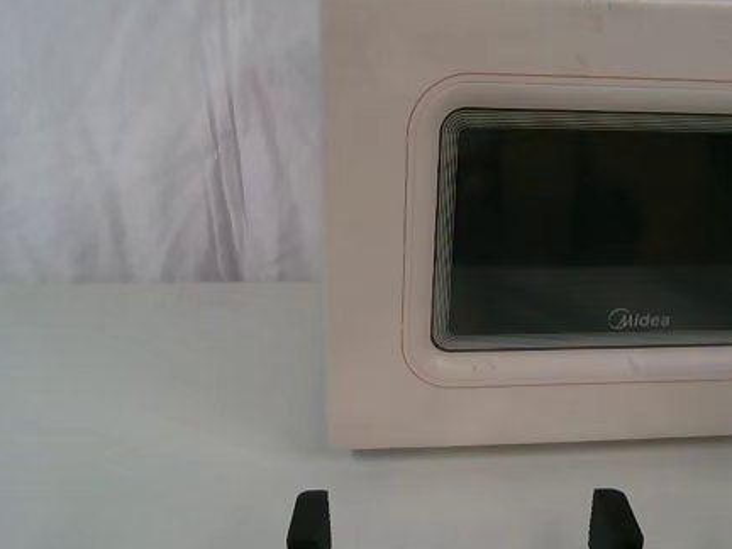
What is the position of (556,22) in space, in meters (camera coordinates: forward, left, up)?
(0.283, -0.082, 0.108)

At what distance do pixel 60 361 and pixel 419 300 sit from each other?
1.004 feet

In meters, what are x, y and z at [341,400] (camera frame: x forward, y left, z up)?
(0.352, 0.012, -0.066)

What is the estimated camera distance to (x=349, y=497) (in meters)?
0.361

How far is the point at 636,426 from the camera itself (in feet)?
1.214

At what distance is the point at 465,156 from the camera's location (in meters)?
0.308

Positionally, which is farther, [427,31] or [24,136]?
[24,136]

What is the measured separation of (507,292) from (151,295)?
378mm

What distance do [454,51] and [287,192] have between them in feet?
1.317

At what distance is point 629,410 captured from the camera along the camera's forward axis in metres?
0.365

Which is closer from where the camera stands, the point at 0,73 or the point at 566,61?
the point at 566,61

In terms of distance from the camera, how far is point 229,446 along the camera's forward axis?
41.0 cm

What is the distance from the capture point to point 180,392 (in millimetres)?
467

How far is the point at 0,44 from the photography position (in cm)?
62.4

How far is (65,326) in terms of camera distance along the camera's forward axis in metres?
0.555

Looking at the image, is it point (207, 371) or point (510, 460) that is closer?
point (510, 460)

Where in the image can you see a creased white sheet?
(80, 112)

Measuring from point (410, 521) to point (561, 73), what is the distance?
23.1 centimetres
